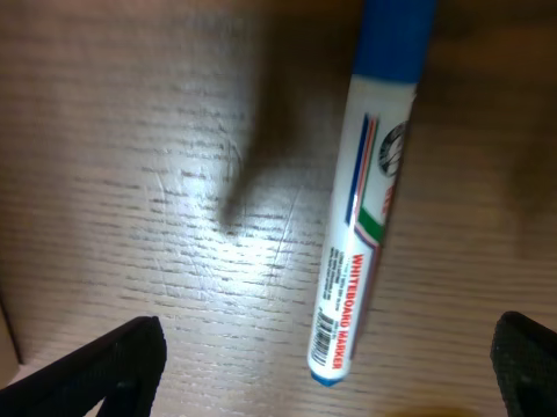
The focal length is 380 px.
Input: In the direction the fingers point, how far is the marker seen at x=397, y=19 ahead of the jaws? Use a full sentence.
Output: For the fingertips to be even with the marker, the arm must advance 1.3 cm.
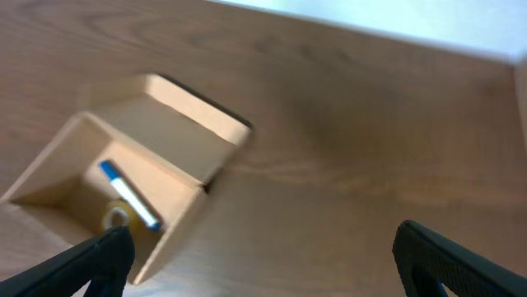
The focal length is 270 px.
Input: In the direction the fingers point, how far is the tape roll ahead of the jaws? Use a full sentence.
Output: For the fingertips to be even with the tape roll, the arm must advance 25.4 cm.
